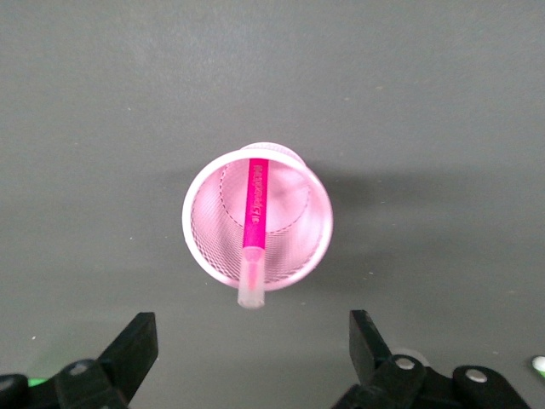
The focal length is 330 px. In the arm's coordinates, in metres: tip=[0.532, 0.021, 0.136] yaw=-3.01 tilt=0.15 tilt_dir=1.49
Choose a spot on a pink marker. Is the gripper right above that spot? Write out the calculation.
Pink marker: pixel (252, 266)
Spot straight below the gripper: (259, 302)
Error right in the picture ≈ -0.005 m
Error up in the picture ≈ 0.017 m
Picture right, in the arm's axes = (cos(yaw), sin(yaw)) = (cos(-3.01), sin(-3.01)) = (-0.991, -0.131)
Picture up, in the arm's axes = (-sin(yaw), cos(yaw)) = (0.131, -0.991)
Move = error right × picture right + error up × picture up = -0.005 × (-0.991, -0.131) + 0.017 × (0.131, -0.991) = (0.007, -0.016) m
New position = tip + move = (0.532, 0.021) + (0.007, -0.016) = (0.539, 0.005) m
Length of the move = √(0.007² + (-0.016)²) = 0.017 m
Lined up (within 0.02 m)? 0.017 < 0.02, so yes
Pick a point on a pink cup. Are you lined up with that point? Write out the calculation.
Pink cup: pixel (300, 213)
Spot straight below the gripper: (259, 302)
Error right in the picture ≈ 0.029 m
Error up in the picture ≈ 0.026 m
Picture right, in the arm's axes = (cos(yaw), sin(yaw)) = (cos(-3.01), sin(-3.01)) = (-0.991, -0.131)
Picture up, in the arm's axes = (-sin(yaw), cos(yaw)) = (0.131, -0.991)
Move = error right × picture right + error up × picture up = 0.029 × (-0.991, -0.131) + 0.026 × (0.131, -0.991) = (-0.025, -0.030) m
New position = tip + move = (0.532, 0.021) + (-0.025, -0.030) = (0.507, -0.009) m
Length of the move = √((-0.025)² + (-0.030)²) = 0.039 m
Lined up (within 0.02 m)? 0.039 ≥ 0.02, so no
